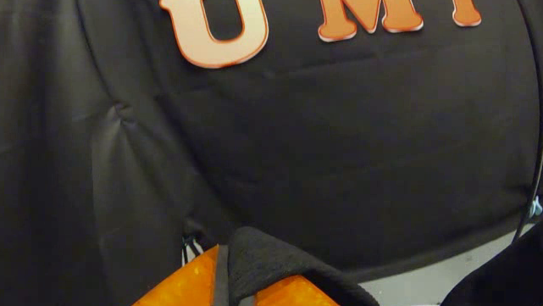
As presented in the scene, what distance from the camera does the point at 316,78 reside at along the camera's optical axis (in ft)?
2.43

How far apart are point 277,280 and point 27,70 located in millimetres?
733

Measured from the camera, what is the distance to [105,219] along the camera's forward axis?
0.61 meters

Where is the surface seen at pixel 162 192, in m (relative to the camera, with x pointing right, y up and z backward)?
(-0.343, -0.152, -0.808)

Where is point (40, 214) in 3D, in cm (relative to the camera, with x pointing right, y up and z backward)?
(-49.6, -17.6, -42.4)

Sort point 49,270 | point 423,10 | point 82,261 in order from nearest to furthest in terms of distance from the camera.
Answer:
1. point 49,270
2. point 82,261
3. point 423,10

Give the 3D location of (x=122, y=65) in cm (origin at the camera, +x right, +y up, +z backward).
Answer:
(-47.0, 30.9, -72.3)

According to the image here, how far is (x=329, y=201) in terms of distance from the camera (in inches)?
34.96

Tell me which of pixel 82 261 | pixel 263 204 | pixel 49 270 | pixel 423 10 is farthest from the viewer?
pixel 263 204

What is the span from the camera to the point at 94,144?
25.20 inches

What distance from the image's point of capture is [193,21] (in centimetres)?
70.0

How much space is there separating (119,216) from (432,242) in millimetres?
1169

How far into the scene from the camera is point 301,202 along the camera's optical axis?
2.922ft

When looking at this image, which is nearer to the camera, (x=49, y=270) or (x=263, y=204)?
(x=49, y=270)

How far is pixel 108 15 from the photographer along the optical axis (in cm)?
66.6

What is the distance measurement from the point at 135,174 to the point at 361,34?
0.81 m

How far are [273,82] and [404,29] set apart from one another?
0.45 m

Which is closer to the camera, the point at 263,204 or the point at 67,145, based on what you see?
the point at 67,145

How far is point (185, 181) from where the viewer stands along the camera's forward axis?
2.848 feet

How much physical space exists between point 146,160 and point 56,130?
0.31 m

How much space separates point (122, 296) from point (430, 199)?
1.06m

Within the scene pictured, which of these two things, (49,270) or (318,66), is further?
(318,66)

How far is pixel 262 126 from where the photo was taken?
81.1 centimetres
